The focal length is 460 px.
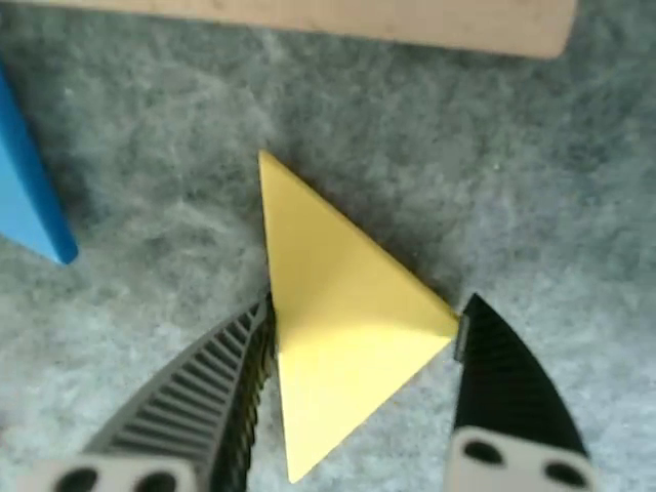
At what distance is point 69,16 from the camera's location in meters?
0.09

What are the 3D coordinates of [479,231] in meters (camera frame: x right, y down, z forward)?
(0.039, -0.002, 0.113)

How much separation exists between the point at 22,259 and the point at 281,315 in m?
0.06

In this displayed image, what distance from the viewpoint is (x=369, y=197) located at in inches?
4.17

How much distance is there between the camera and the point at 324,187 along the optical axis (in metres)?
0.10

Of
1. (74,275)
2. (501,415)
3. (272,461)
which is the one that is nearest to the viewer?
(501,415)

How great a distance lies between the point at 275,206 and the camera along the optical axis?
0.10 metres

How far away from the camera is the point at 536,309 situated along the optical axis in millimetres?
125

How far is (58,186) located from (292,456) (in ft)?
0.31

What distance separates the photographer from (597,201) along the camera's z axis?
0.374ft

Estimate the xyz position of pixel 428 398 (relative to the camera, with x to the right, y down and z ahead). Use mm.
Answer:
(32, 45, 135)

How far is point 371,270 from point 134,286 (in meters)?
0.06

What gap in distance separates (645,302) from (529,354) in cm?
5.9

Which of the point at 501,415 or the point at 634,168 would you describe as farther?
the point at 634,168

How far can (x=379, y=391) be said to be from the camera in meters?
0.12

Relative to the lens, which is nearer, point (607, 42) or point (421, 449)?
point (607, 42)

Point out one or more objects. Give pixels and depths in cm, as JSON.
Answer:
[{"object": "bare square wooden tray", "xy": [309, 21], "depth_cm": 8.1}]

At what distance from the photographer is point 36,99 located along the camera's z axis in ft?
0.30
